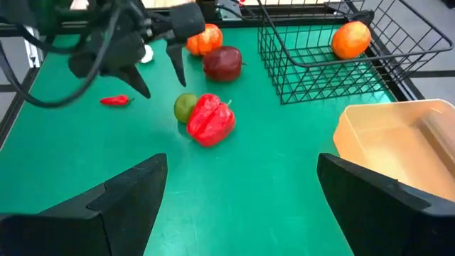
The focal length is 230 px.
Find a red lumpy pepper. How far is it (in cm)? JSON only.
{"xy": [212, 118], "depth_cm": 35.2}
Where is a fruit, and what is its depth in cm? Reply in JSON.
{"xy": [351, 40], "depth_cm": 47.2}
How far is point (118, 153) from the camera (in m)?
0.371
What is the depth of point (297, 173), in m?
0.363
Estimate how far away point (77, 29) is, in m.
0.537
